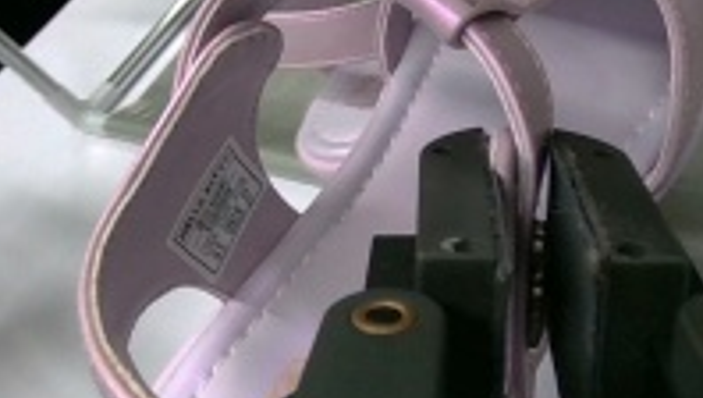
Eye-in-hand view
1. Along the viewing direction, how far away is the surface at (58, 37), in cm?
52.8 centimeters
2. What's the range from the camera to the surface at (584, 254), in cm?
7.5 centimeters
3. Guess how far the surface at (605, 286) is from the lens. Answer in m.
0.071 meters
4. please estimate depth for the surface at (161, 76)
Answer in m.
0.396 meters
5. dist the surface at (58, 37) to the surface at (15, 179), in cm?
14.1 centimeters
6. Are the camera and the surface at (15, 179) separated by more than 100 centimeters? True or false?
False
